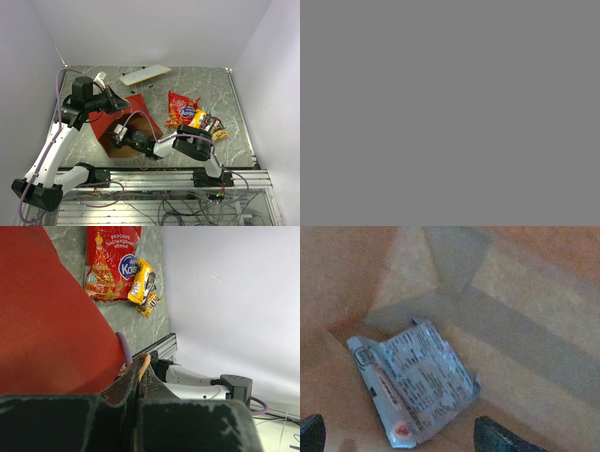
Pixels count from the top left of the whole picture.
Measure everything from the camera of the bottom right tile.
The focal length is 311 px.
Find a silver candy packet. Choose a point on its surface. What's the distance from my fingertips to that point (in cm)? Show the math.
Where the fingertips would meet: pixel (404, 419), depth ≈ 14.9 cm
Silver candy packet: pixel (414, 384), depth ≈ 22.4 cm
Forward = object depth − fingertip depth = 22.4 − 14.9 = 7.5 cm
Right of the fingertips ≈ 0.6 cm
Down from the fingertips ≈ -1.7 cm
Total distance = √(forward² + right² + down²) = √(7.5² + 0.6² + (-1.7)²) = 7.7 cm
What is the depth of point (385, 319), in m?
0.27
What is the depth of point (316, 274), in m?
0.18
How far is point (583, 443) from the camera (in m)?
0.24
